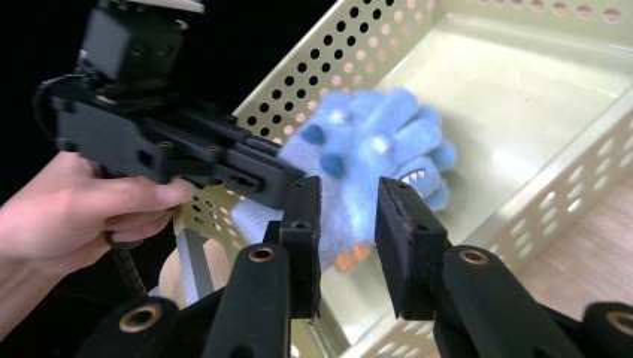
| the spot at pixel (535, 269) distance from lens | 165 millimeters |
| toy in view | Yes |
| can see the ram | No |
